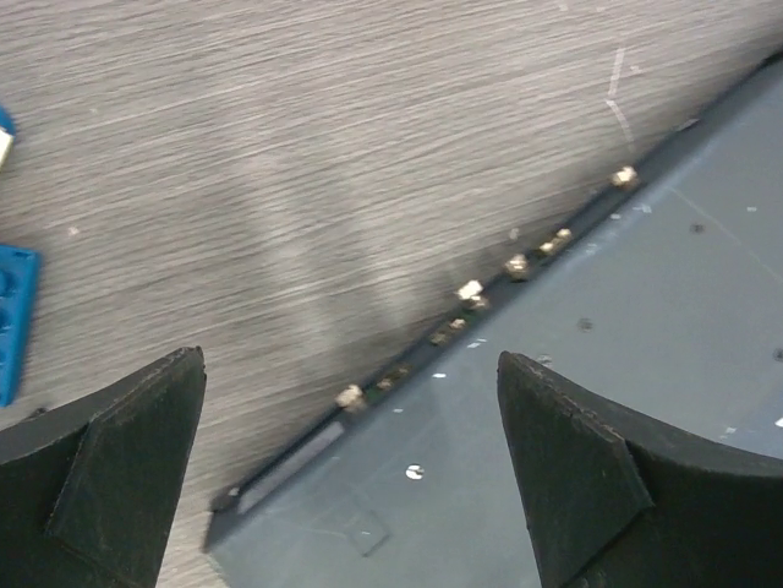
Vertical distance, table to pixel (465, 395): 4.3 cm
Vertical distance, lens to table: 24.1 cm
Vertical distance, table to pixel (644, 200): 4.3 cm
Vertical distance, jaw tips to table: 9.3 cm
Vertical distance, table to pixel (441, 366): 4.3 cm
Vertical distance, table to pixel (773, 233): 4.3 cm
